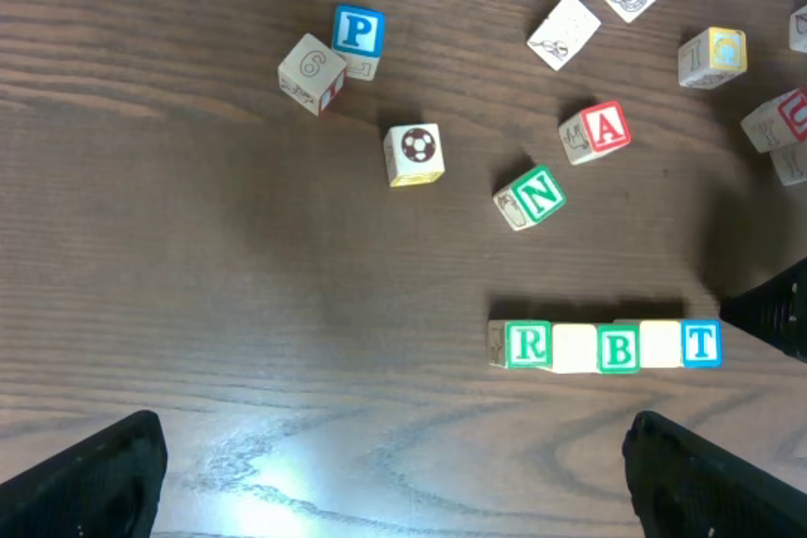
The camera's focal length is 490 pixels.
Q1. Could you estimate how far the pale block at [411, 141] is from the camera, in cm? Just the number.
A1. 29.4

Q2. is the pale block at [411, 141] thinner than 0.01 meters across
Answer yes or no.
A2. No

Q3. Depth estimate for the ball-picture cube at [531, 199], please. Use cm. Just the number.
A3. 30.5

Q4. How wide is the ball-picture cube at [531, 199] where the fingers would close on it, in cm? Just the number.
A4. 3.9

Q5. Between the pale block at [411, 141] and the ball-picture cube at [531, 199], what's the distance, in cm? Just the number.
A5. 8.3

